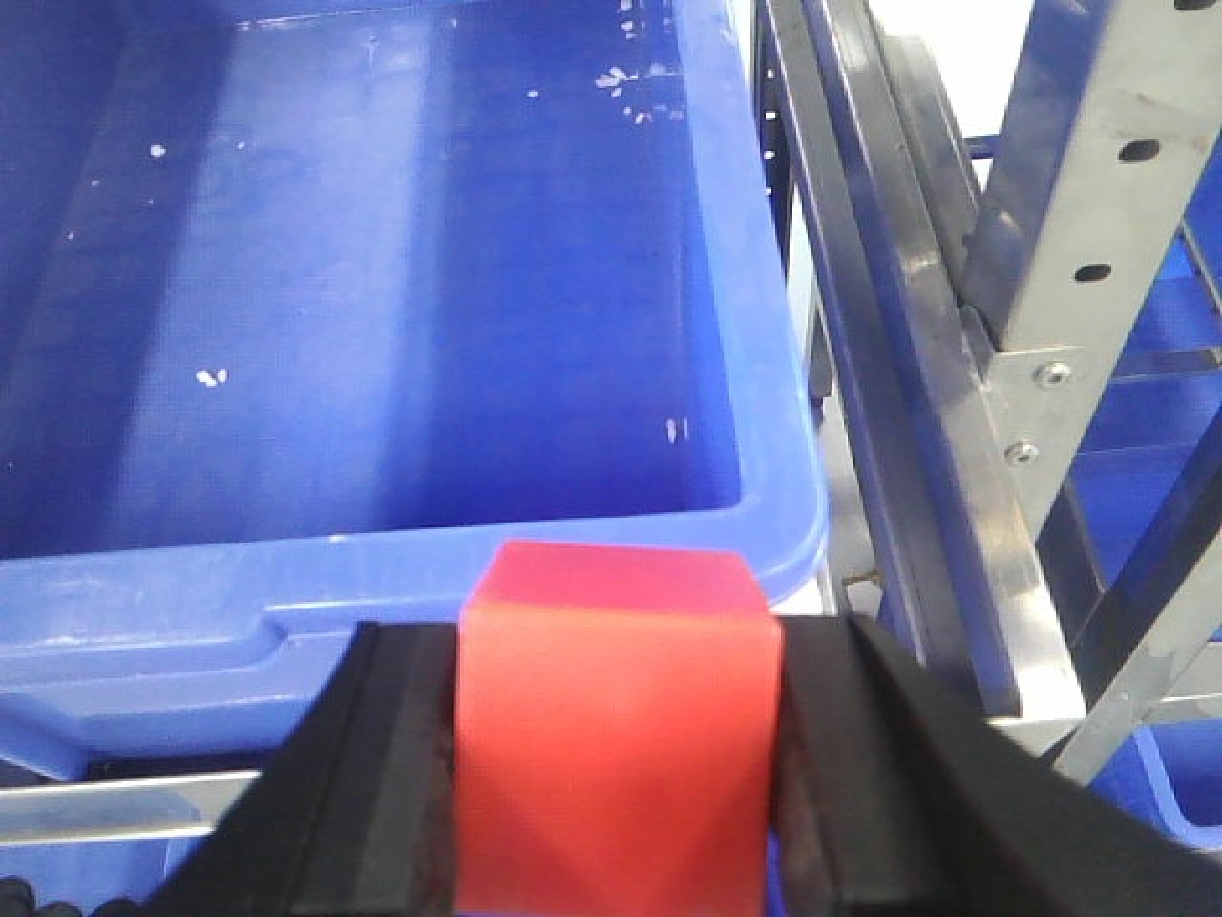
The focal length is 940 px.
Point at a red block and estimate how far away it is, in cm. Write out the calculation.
Location: (615, 707)
Edges: (454, 727), (775, 736)
Span in the image = √((775 - 454)² + (736 - 727)²) = 321 px
Real span ≈ 3.2 cm
Depth = focal length · real span / span in the image = 940 · 3.2 / 321 = 9.4 cm
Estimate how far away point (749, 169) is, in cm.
24.8
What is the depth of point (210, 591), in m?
0.194
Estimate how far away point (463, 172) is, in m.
0.499
